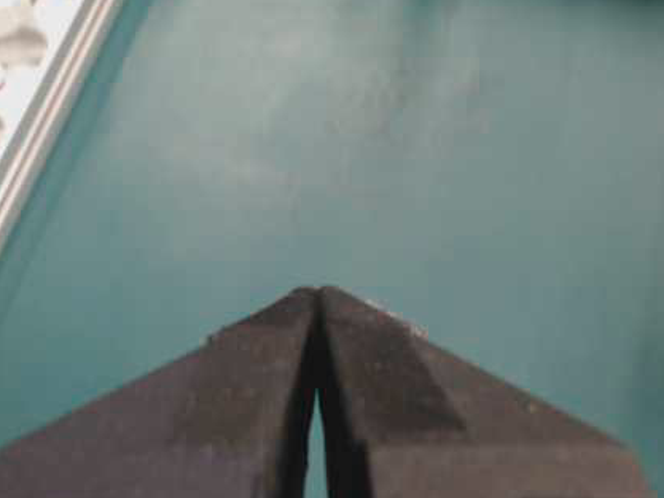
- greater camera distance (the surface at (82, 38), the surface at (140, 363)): The surface at (82, 38).
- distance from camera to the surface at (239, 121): 31.8 cm.
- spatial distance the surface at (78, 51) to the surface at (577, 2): 17.0 cm.
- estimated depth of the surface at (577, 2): 35.6 cm.
